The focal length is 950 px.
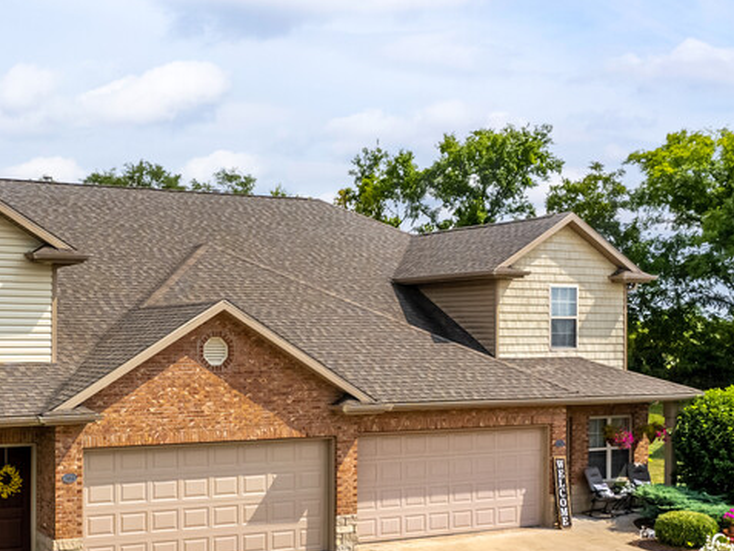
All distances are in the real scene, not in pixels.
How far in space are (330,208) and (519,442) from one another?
9554 mm

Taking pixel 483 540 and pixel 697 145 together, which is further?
pixel 697 145

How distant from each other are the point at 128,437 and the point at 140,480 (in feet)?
2.79

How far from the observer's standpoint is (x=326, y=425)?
1681 centimetres

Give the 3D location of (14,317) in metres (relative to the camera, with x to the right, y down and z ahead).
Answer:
(-6.16, 0.72, 15.93)

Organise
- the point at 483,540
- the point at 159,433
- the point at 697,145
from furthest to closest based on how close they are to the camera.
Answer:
the point at 697,145, the point at 483,540, the point at 159,433

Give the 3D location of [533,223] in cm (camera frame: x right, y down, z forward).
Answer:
(377, -116, 2343)

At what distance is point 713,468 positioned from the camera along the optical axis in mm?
21064

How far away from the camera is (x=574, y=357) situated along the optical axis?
76.2ft

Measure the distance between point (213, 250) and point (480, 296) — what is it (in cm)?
618

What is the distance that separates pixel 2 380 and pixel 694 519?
1268cm

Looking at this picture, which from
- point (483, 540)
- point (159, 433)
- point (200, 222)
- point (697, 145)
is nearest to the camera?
point (159, 433)

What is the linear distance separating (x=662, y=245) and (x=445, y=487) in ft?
85.1

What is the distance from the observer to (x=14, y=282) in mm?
15975

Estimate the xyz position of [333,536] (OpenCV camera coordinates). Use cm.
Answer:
(-61, 463, 1675)

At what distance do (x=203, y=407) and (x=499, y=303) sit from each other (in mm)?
8693

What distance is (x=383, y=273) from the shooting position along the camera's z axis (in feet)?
79.4

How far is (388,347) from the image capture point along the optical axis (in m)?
19.9

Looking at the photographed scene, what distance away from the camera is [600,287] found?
23972mm

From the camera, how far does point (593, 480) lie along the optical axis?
2095cm

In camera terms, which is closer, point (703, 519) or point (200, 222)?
point (703, 519)

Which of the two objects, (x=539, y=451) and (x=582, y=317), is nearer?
(x=539, y=451)

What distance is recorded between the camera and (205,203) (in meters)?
24.1
